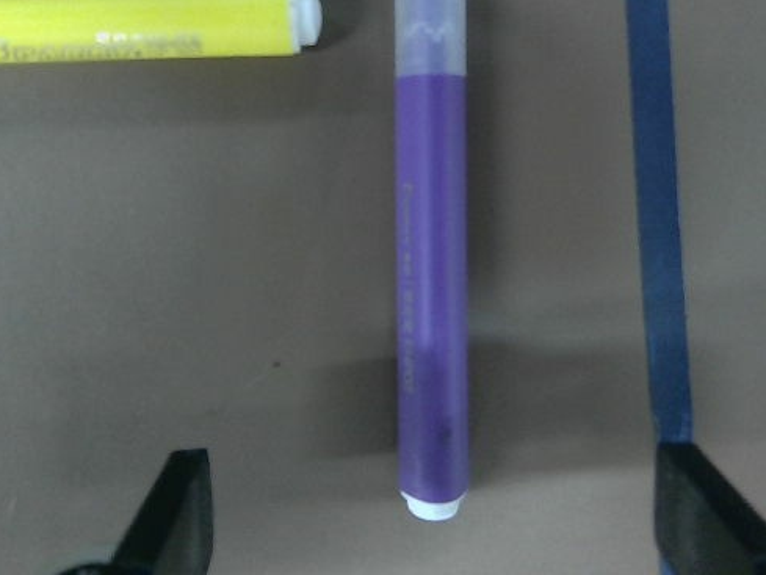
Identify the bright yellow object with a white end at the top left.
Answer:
It is a marker pen.
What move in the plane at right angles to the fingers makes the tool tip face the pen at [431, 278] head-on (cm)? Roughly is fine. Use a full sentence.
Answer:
Move the gripper 0 cm to the right and 4 cm up.
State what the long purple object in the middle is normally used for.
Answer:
Drawing or coloring.
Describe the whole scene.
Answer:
A purple marker lies upright in the middle of a plain grayish-brown surface, with part of a yellow marker at the top left. A blue strip runs down the right side. Dark gripper fingers show at the bottom left and bottom right corners.
